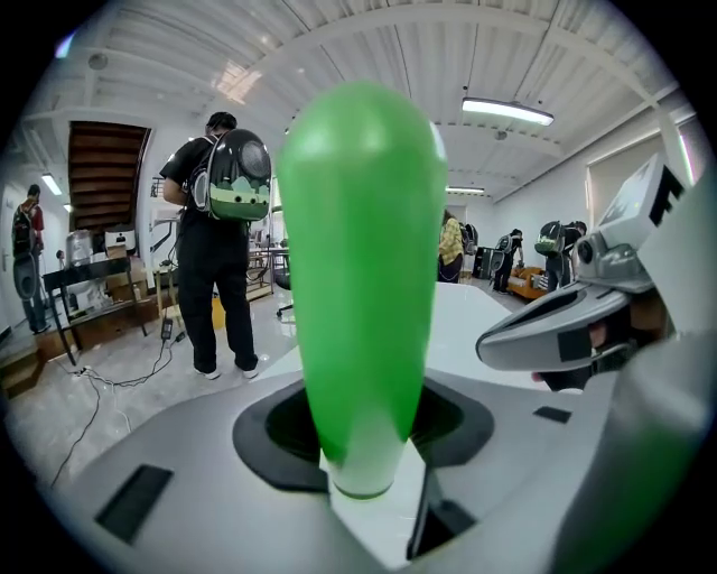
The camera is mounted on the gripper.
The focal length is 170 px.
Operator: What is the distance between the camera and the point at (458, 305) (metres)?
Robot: 0.77 m
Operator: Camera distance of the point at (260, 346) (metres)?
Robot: 1.26 m
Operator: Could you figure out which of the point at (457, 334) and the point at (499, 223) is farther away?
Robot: the point at (499, 223)
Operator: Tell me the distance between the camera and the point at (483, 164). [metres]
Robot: 2.73 m
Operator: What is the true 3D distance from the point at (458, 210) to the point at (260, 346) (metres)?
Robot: 5.28 m
